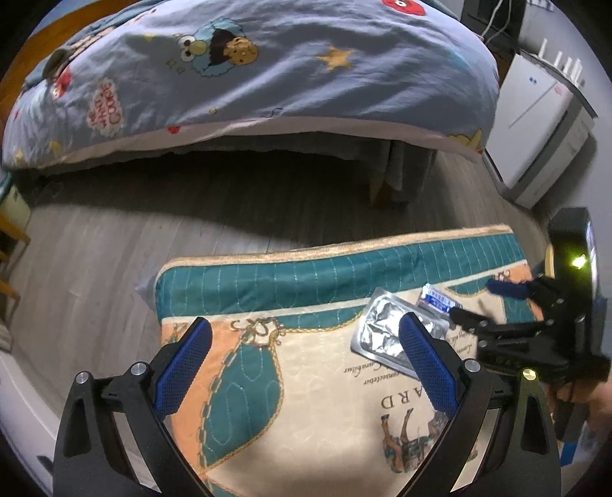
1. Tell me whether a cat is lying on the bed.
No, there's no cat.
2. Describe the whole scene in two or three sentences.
A bedroom with a grey wood-look floor is seen from above, with a bed covered in a blue cartoon-print duvet at the back. In front is a surface covered with a green, cream and orange patterned cloth, on which lie a silver foil packet and a small blue and white packet. Black gripper fingers with blue pads reach in from the bottom, another black gripper device is at the right, and a white appliance stands by the wall behind it.
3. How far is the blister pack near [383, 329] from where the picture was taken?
210 mm.
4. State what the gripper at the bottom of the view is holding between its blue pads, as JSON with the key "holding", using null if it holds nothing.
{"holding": null}
